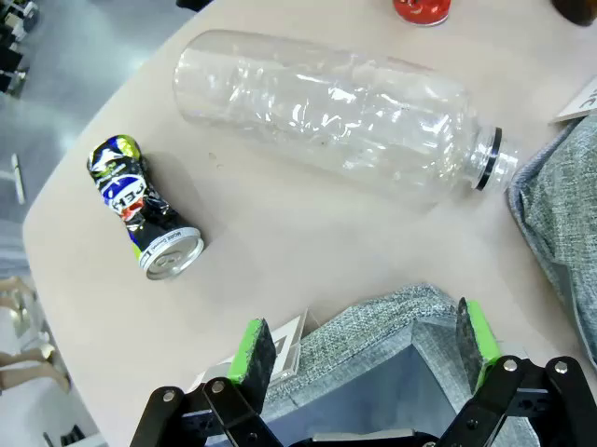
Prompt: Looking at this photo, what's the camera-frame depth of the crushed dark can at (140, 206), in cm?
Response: Roughly 24.5 centimeters.

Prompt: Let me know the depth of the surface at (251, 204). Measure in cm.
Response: Roughly 27.0 centimeters.

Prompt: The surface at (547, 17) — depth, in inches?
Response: Roughly 8.1 inches.

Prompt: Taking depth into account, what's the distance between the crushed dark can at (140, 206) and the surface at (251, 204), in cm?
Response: Roughly 8.9 centimeters.

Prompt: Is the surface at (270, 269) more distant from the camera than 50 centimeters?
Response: No.

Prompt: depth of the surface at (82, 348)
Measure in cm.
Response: Roughly 31.8 centimeters.

